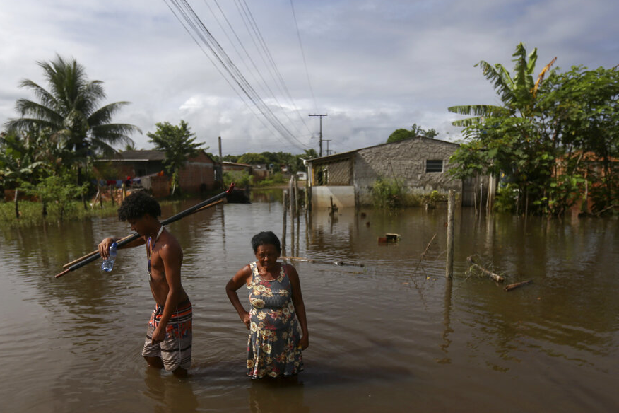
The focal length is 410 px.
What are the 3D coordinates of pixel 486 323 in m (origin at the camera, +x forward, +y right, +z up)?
(5.54, 2.39, -1.58)

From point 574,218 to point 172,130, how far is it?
2688 cm

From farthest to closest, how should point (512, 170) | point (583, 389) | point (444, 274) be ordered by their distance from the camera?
point (512, 170) → point (444, 274) → point (583, 389)

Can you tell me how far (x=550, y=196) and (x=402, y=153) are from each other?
777 cm

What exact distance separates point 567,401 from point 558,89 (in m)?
15.2

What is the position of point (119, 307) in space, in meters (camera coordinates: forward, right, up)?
(6.36, -2.92, -1.55)

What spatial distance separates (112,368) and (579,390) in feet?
15.1

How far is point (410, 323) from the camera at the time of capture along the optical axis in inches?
220

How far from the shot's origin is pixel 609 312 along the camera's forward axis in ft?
19.2

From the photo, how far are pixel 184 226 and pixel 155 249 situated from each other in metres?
13.7

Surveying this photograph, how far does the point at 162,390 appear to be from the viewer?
3.83 metres

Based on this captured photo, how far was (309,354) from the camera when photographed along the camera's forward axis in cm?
462

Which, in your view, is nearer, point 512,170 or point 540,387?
point 540,387

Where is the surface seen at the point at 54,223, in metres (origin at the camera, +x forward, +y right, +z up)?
(16.43, -10.07, -0.69)

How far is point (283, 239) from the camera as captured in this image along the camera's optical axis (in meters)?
11.3

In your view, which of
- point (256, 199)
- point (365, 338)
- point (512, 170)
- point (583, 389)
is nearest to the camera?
point (583, 389)

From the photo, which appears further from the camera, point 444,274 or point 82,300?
point 444,274

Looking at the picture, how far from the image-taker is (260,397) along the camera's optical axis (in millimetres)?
3691

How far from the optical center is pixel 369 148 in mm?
22481

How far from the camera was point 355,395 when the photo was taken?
148 inches

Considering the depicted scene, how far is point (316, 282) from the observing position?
7.75 m

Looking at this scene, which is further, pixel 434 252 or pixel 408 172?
pixel 408 172

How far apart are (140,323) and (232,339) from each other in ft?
4.78
